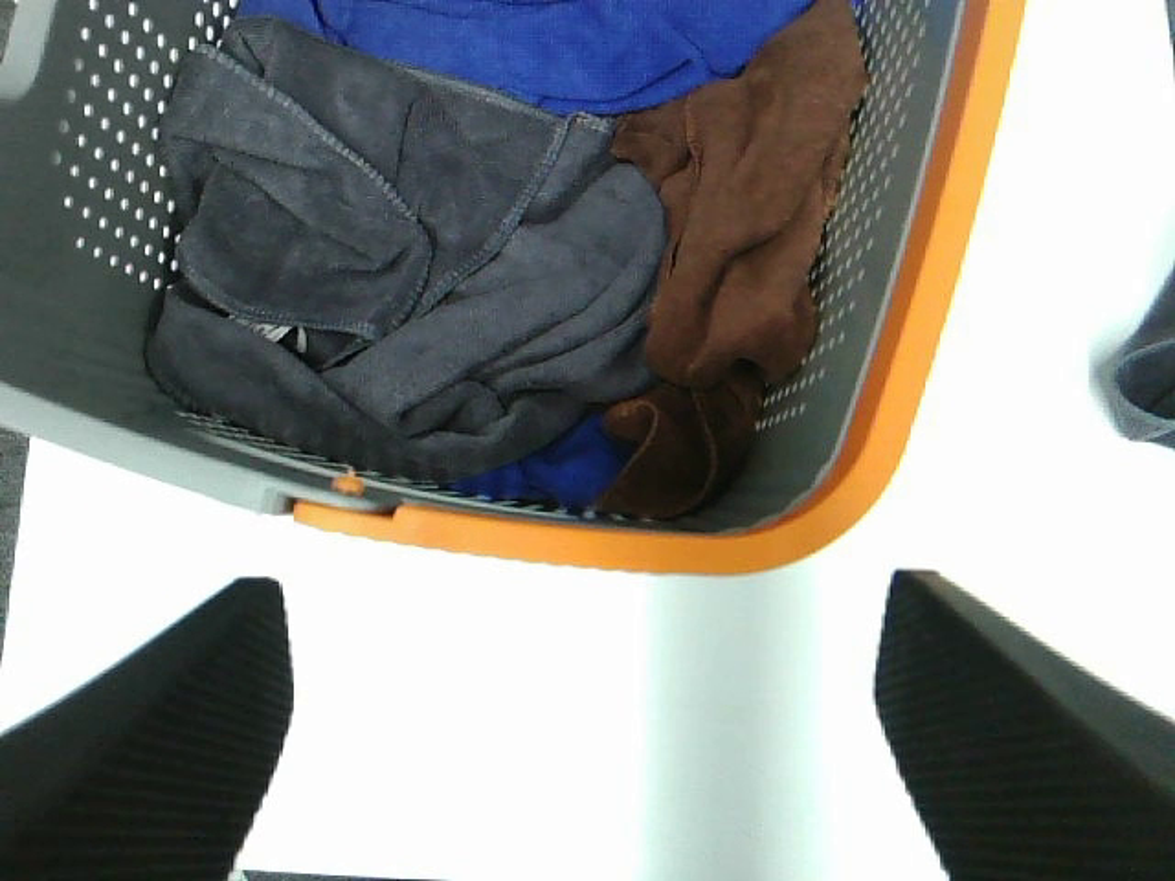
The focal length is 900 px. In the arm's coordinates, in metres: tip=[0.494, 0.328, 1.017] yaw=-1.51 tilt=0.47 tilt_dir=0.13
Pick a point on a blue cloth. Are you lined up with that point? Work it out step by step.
Blue cloth: at (593, 55)
Where the gripper would land: (588, 576)
Gap right in the picture ≈ -0.002 m
Gap up in the picture ≈ 0.211 m
Picture right, in the arm's axes = (cos(yaw), sin(yaw)) = (cos(-1.51), sin(-1.51)) = (0.061, -0.998)
Picture up, in the arm's axes = (-sin(yaw), cos(yaw)) = (0.998, 0.061)
Move = gap right × picture right + gap up × picture up = -0.002 × (0.061, -0.998) + 0.211 × (0.998, 0.061) = (0.210, 0.015) m
Goal = tip + move = (0.494, 0.328) + (0.210, 0.015) = (0.704, 0.343) m
Distance to move = √(0.210² + 0.015²) = 0.211 m
Lined up (within 0.02 m)? 0.211 ≥ 0.02, so no
